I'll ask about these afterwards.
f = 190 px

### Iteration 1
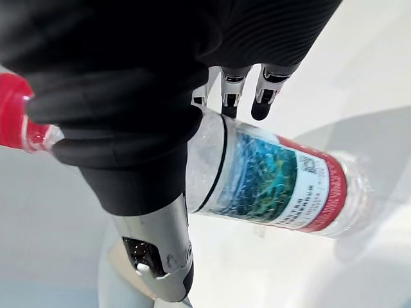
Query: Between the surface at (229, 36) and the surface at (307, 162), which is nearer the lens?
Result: the surface at (229, 36)

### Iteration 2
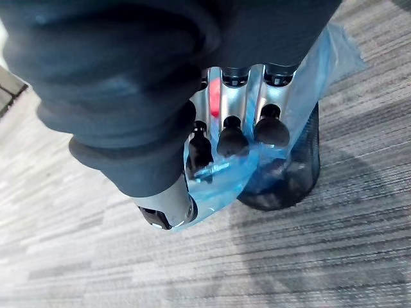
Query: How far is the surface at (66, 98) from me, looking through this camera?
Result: about 2.1 inches
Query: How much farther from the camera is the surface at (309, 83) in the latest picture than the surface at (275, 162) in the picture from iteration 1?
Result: 1.8 inches
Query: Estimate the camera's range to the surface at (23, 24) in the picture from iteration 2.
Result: about 1.5 inches
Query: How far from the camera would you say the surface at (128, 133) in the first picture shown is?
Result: about 2.1 inches
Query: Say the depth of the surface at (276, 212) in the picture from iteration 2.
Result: about 13.1 inches
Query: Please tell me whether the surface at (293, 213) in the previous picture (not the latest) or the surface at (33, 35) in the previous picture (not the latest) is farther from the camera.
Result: the surface at (293, 213) in the previous picture (not the latest)
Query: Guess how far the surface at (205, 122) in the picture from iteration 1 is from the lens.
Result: about 3.6 inches
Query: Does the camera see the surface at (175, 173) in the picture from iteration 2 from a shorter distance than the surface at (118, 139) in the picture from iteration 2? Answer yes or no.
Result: no
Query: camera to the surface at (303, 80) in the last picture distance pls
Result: about 5.5 inches
